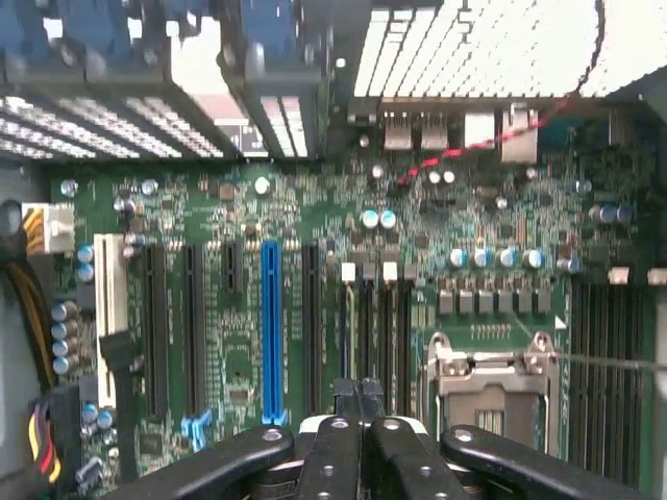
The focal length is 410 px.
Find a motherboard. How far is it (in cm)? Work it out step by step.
Location: (261, 281)
Opposite edges: (53, 327), (571, 290)
Span in the image = √((571 − 53)² + (327 − 290)²) = 519 px
Actual span ≈ 27.2 cm
Depth = focal length × actual span ÷ span in the image = 410 × 27.2 ÷ 519 = 21.5 cm
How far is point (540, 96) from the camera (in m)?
0.179
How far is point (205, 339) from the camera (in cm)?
21.7
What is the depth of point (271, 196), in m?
0.215
